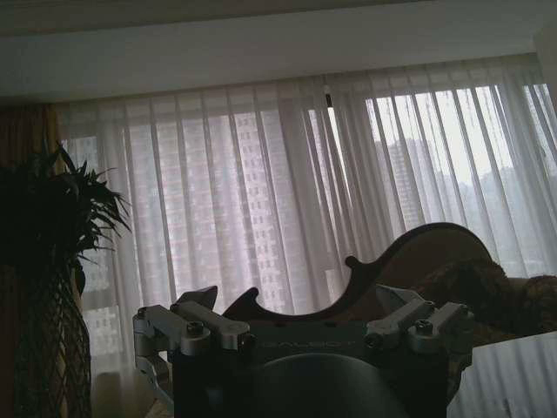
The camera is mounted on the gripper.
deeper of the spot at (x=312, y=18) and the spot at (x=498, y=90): The spot at (x=498, y=90).
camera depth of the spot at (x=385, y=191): 2.6 metres.
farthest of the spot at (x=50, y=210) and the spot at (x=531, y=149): The spot at (x=531, y=149).
